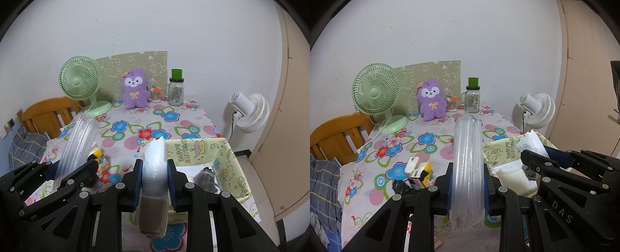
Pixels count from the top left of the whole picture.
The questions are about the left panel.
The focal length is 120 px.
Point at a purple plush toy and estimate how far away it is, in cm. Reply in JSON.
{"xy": [134, 89], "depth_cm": 55.8}
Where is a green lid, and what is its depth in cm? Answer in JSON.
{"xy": [176, 74], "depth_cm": 50.5}
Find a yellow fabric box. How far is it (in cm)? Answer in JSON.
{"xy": [229, 155], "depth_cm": 21.6}
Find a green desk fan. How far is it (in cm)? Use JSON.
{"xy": [81, 85], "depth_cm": 42.0}
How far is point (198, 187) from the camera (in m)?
0.07
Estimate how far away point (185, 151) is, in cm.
26.0
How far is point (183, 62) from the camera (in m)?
0.58
